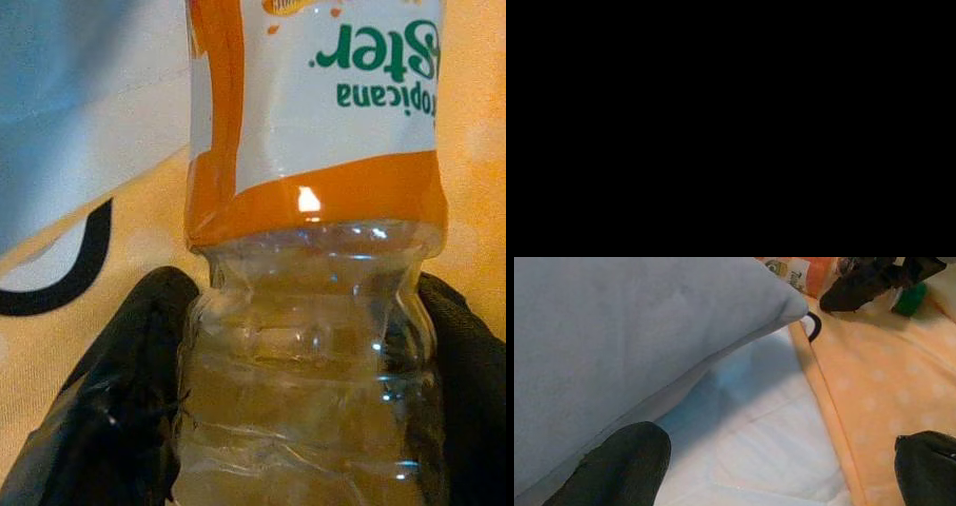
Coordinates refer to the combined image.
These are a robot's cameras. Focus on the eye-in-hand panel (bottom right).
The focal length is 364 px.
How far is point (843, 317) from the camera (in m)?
0.325
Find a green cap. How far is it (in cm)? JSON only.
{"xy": [910, 298], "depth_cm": 31.6}
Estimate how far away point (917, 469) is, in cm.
9.2
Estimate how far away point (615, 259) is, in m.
0.195
